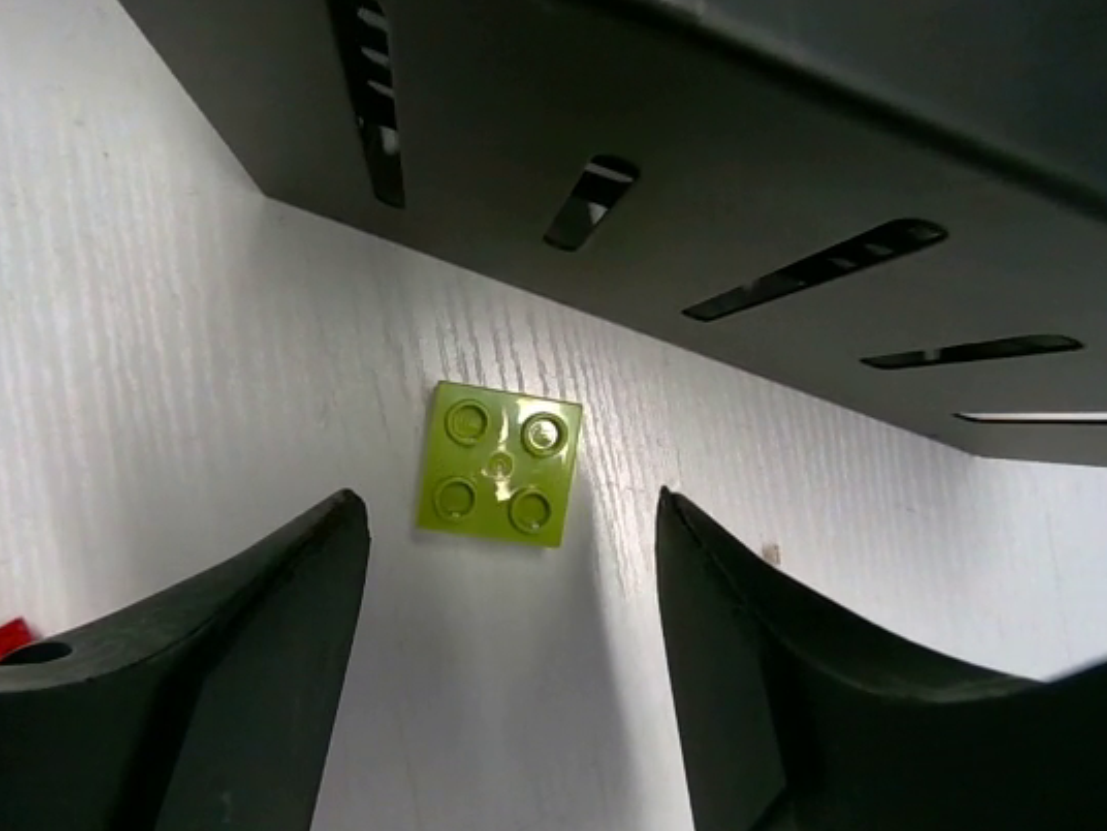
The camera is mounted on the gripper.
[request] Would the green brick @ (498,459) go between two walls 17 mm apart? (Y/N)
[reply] N
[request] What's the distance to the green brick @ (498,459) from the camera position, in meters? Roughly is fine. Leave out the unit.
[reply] 0.18
